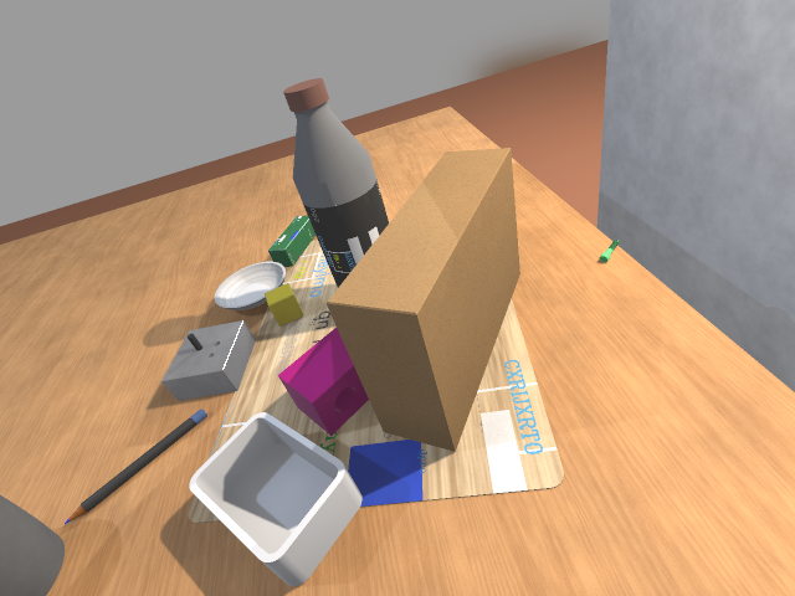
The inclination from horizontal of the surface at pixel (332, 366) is 0°.
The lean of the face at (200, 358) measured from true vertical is 90°.
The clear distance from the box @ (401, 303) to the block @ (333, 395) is 18 mm.
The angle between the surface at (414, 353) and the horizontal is 90°.
